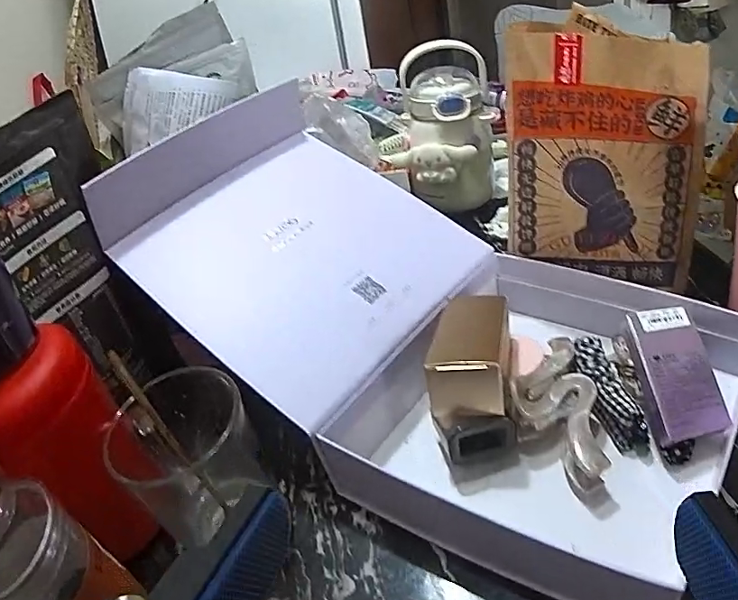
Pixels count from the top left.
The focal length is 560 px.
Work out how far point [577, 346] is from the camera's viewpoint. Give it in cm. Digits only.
37.0
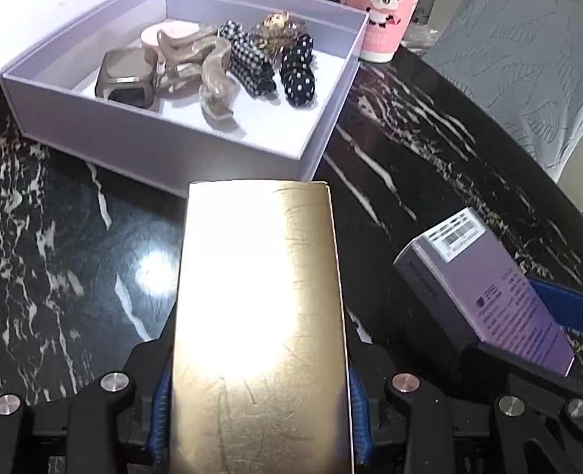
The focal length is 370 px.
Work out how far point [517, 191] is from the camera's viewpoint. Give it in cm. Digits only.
26.8
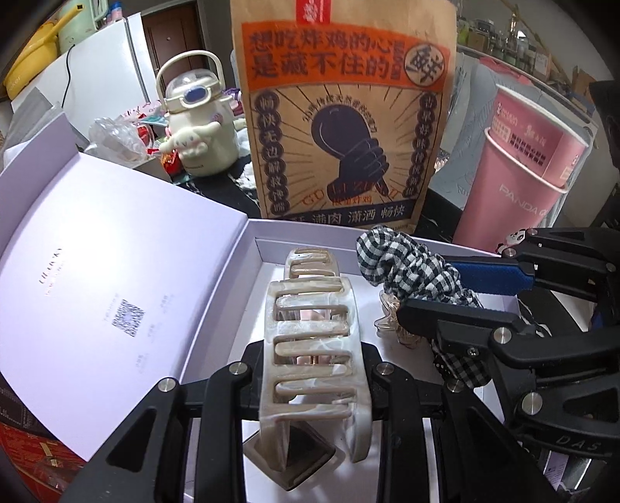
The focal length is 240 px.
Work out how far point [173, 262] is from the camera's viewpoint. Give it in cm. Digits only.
14.1
